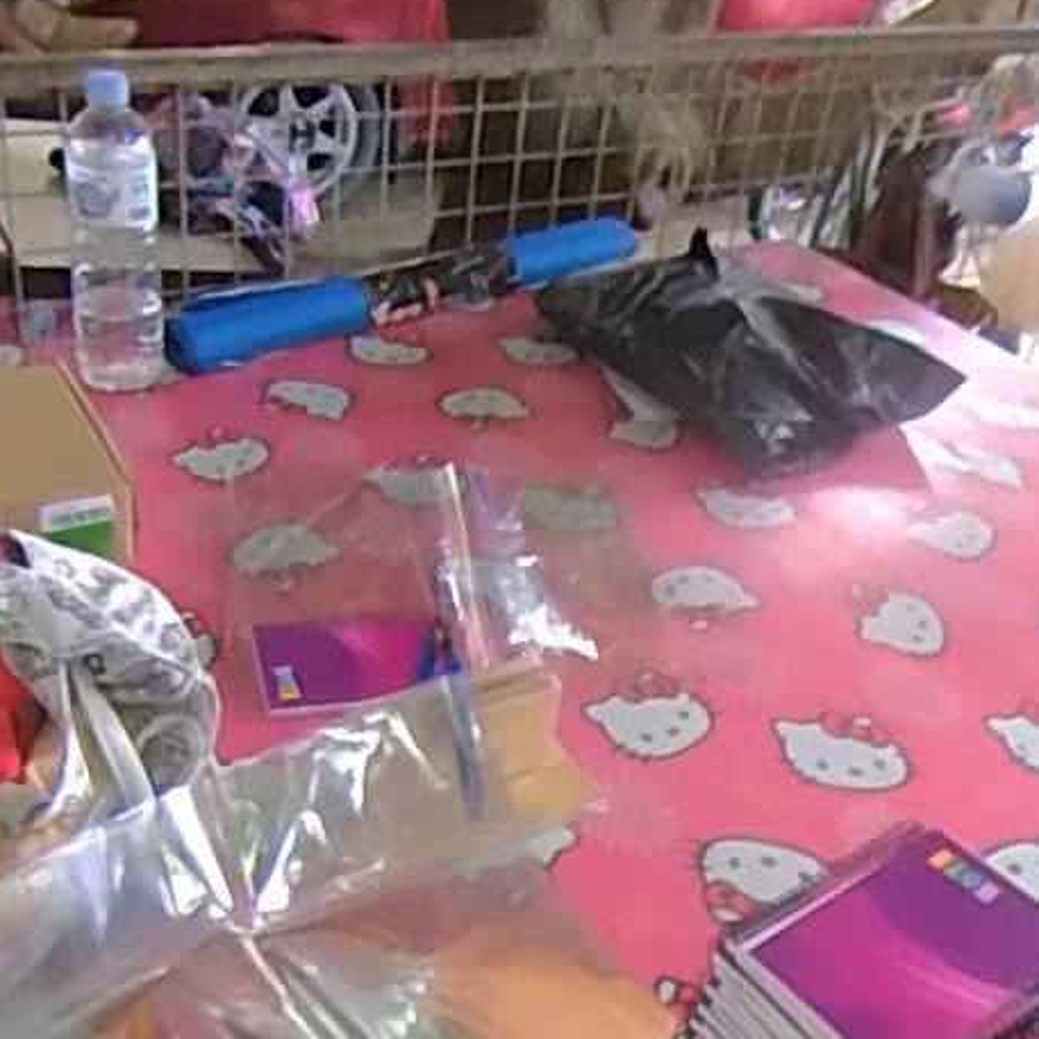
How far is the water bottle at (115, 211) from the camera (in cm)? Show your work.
Opposite edges: (103, 67), (125, 391)
Physical span ≈ 28.8 cm
Span in the image = √((125 - 103)² + (391 - 67)²) = 325 px
Focal length ≈ 1330 px
Depth = focal length × physical span / span in the image = 1330 × 28.8 / 325 = 117.9 cm
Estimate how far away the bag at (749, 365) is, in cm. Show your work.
Opposite edges: (536, 295), (962, 381)
Physical span ≈ 42.2 cm
Span in the image = √((962 - 536)² + (381 - 295)²) = 435 px
Depth = focal length × physical span / span in the image = 1330 × 42.2 / 435 = 129.0 cm
